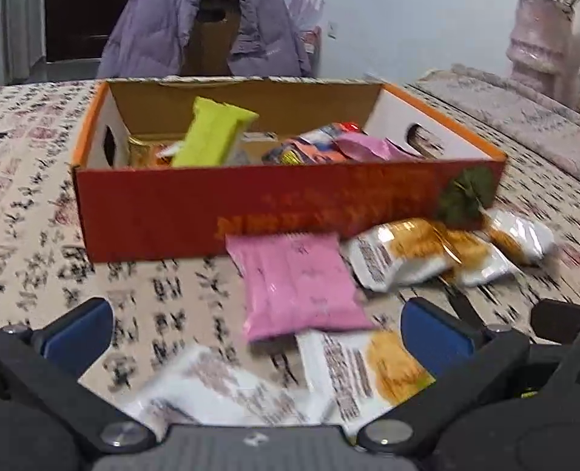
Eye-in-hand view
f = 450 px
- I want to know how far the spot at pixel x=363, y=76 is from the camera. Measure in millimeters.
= 1760
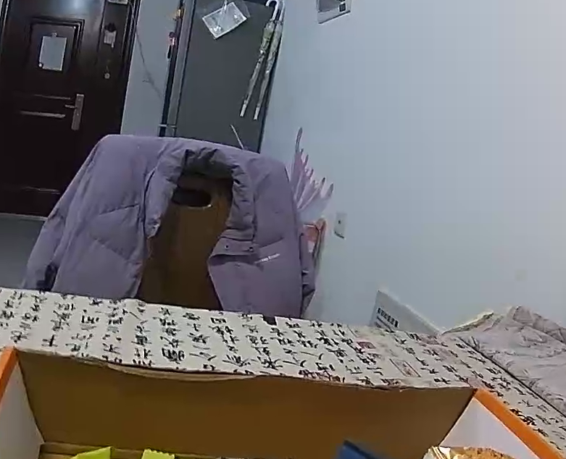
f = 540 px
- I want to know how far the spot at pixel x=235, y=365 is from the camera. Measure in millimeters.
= 494
